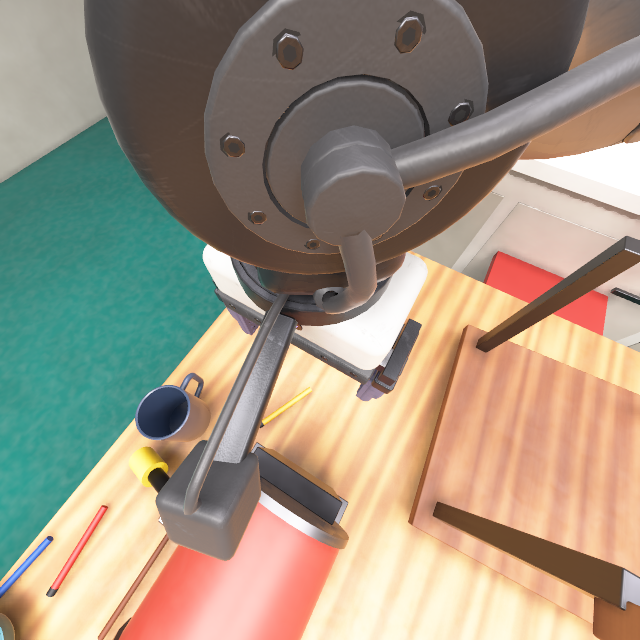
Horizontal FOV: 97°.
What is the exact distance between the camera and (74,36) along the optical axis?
1.930 m

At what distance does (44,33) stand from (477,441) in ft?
10.382

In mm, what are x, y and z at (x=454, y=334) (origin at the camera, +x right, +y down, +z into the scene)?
(327, 35, 690)

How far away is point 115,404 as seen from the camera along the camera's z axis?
1342 mm

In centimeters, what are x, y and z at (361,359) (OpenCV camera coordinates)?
(1.8, 1.7, 12.3)

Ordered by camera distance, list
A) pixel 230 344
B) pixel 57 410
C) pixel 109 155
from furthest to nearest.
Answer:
pixel 109 155
pixel 57 410
pixel 230 344

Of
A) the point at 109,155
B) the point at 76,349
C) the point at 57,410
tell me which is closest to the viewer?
the point at 57,410

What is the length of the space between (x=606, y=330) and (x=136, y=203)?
2.678 meters

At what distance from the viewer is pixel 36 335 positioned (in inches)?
58.25

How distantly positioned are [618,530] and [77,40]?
3.475 metres

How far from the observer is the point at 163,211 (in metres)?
1.875

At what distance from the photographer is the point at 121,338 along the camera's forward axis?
148.5 cm

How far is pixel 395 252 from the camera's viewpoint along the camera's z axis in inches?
2.84

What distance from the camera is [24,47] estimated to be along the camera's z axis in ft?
5.775

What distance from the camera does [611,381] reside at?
2.133ft

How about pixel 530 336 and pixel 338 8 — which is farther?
pixel 530 336

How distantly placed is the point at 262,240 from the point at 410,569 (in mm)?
647

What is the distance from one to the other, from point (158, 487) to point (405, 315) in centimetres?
53.9

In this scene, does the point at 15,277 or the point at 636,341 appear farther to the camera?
the point at 15,277

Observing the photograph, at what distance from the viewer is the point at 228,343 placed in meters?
0.665

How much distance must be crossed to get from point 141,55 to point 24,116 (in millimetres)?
3011

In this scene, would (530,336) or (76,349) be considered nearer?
(530,336)

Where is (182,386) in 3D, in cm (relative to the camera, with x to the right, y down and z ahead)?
(-25.0, 12.1, 51.6)
